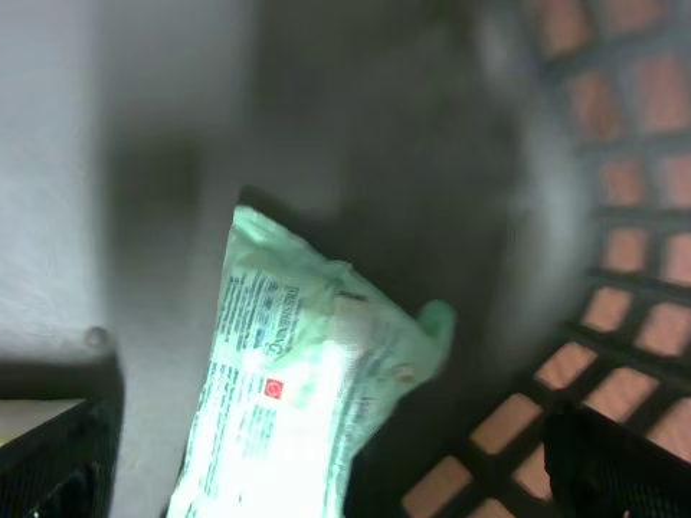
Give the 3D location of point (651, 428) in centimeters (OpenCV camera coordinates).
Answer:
(9.9, 5.5, 15.4)

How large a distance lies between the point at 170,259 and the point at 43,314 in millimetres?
41

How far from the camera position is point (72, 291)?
0.140m

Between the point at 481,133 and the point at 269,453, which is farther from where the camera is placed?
the point at 481,133

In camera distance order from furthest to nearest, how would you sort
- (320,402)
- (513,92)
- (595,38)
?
1. (513,92)
2. (595,38)
3. (320,402)

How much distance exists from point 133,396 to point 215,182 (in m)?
0.076

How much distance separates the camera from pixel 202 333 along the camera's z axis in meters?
0.157

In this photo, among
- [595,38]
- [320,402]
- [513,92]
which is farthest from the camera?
[513,92]

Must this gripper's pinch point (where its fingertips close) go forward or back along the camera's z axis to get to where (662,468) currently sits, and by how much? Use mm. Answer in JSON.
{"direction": "back", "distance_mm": 29}

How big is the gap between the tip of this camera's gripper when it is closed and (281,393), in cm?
4.1

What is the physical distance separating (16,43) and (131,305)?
0.081 m

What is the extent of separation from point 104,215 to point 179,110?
0.131 ft

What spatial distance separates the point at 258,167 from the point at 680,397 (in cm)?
15.8

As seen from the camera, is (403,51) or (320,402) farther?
(403,51)

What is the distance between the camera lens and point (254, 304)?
0.134m

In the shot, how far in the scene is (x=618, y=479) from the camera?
73 mm

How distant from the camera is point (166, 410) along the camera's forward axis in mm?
157

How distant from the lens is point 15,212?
0.131 m

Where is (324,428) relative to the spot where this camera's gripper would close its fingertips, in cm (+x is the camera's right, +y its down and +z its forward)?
(-0.1, 1.5, 4.0)

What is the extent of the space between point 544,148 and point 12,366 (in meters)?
0.207

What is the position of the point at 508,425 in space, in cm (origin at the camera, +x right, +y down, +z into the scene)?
(6.3, 6.4, 18.3)

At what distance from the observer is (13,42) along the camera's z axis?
0.410 ft

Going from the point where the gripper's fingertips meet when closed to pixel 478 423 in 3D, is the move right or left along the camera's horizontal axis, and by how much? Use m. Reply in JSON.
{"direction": "right", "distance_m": 0.058}

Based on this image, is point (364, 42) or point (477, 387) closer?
point (364, 42)

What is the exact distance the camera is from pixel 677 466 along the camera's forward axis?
67 mm

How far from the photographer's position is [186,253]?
0.497ft

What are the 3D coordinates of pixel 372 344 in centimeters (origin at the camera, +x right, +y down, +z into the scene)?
(0.7, 2.5, 13.5)
